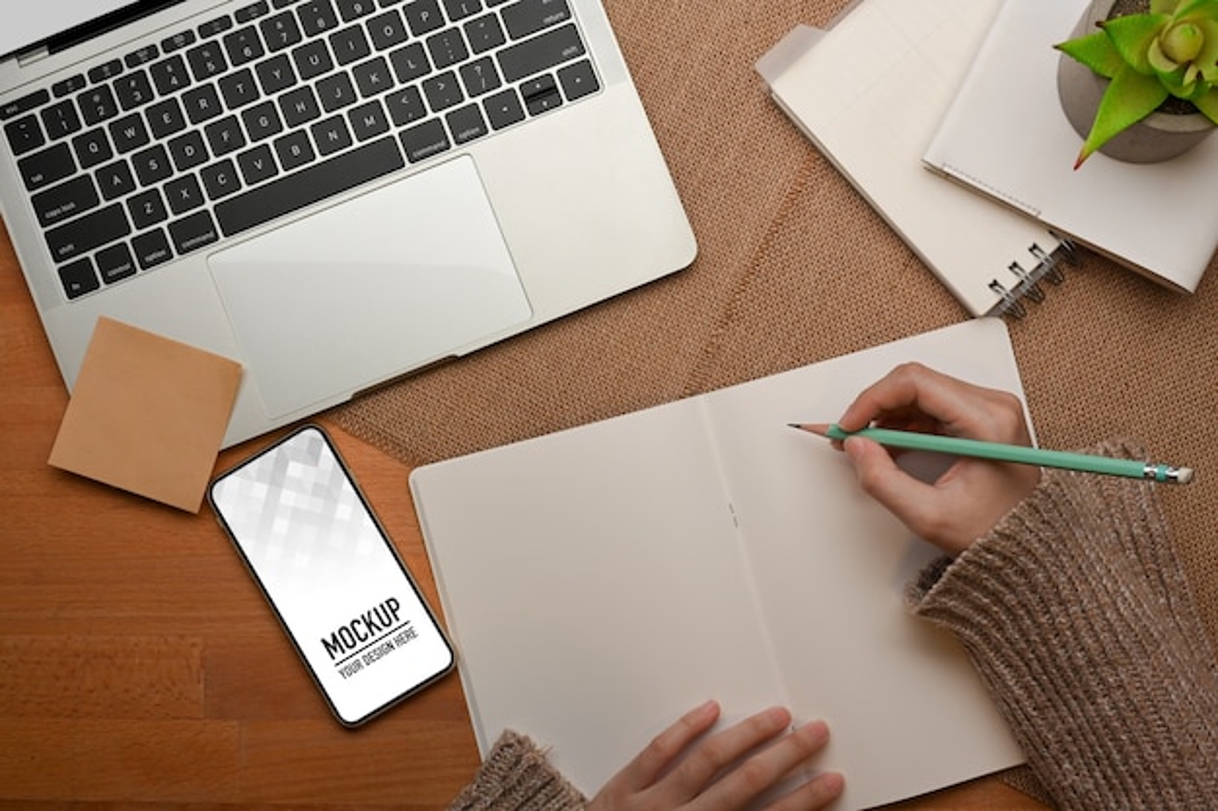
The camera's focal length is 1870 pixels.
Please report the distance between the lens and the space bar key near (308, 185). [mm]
890 mm.
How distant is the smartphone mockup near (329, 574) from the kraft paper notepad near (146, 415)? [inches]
4.6 in.
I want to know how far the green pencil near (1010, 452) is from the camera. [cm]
82.9 cm.
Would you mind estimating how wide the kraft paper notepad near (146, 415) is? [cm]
9.0 cm.
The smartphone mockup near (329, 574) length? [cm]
13.7 cm.
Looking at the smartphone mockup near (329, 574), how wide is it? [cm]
6.4 cm.
